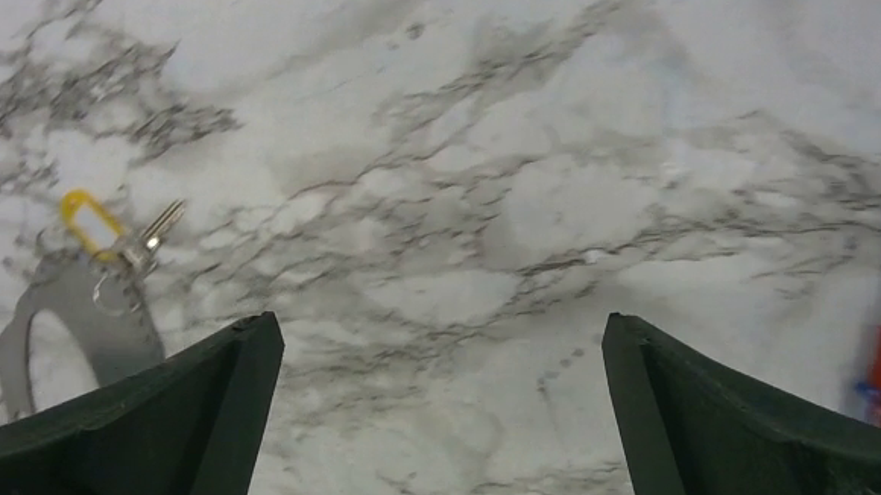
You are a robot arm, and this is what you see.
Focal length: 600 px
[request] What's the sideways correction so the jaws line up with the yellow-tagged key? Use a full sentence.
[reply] The left/right gap between the gripper fingers and the yellow-tagged key measures 0.205 meters to the left.
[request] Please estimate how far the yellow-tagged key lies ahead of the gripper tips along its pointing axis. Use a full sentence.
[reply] The approach-axis offset between the TCP and the yellow-tagged key is 0.149 meters.
